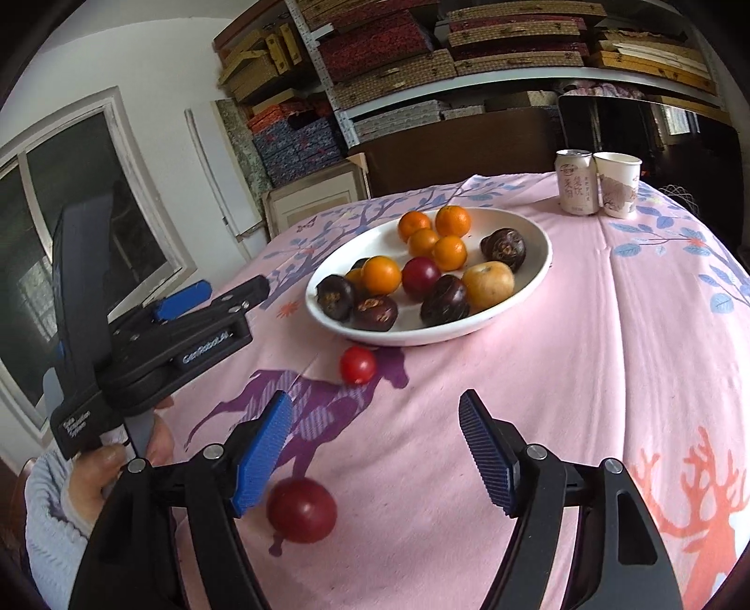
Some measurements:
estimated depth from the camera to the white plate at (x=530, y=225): 26.6 cm
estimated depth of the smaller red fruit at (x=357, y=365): 20.7 cm
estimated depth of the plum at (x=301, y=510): 11.9 cm
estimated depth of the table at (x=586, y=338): 17.2 cm
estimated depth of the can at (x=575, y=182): 28.6 cm
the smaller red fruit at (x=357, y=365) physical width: 2.8 cm
